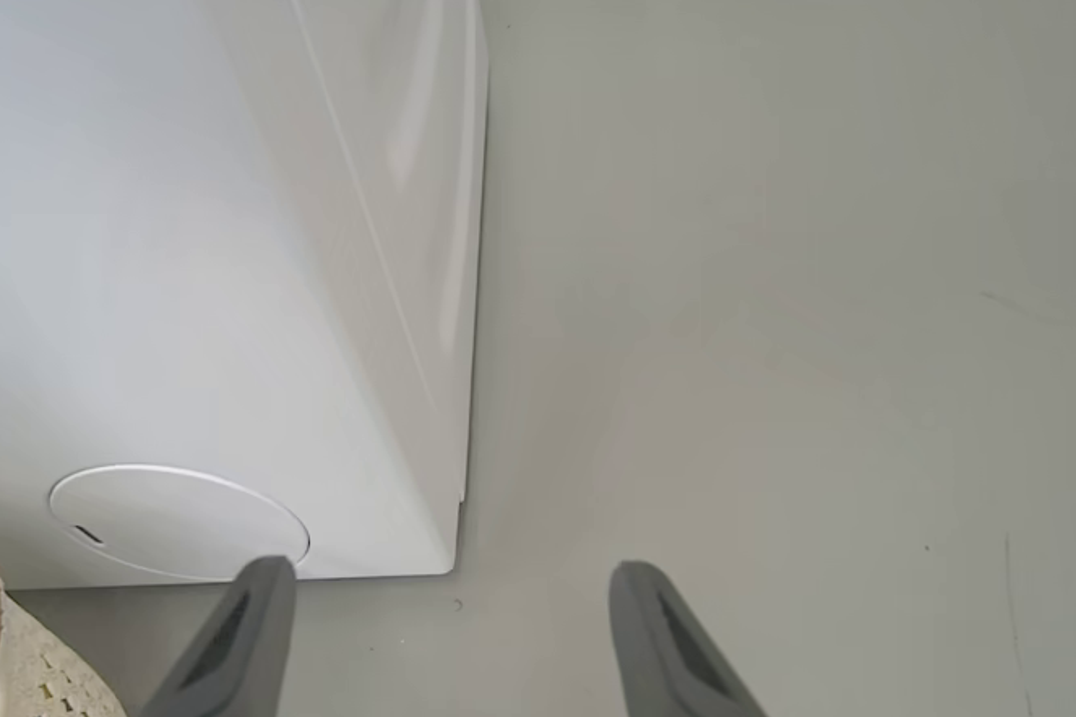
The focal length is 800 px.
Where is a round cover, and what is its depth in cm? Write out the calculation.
Pixel: (180, 521)
Edge pixels: (50, 513), (309, 539)
Size in pixels = √((309 - 50)² + (539 - 513)²) = 260 px
Actual size ≈ 10.2 cm
Depth = focal length · actual size / size in pixels = 800 · 10.2 / 260 = 31.4 cm
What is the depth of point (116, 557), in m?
0.353
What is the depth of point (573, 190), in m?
0.467
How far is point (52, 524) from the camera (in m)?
0.325
